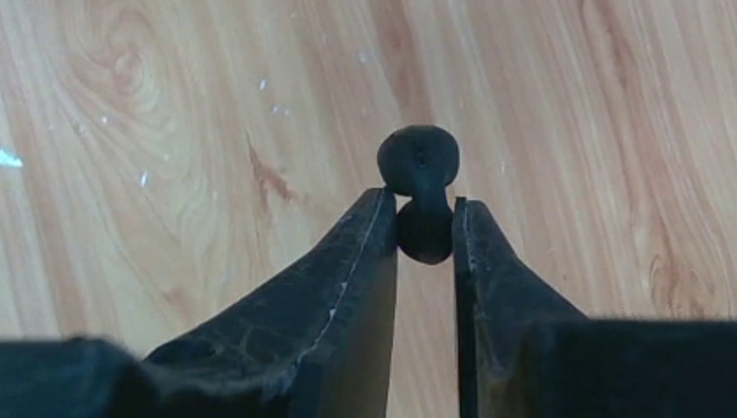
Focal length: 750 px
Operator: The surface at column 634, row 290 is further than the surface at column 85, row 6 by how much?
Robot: 62 mm
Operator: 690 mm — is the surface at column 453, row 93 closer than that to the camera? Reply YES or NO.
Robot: YES
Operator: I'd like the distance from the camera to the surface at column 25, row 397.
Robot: 35 mm
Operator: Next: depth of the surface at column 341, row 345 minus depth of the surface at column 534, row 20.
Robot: -229 mm
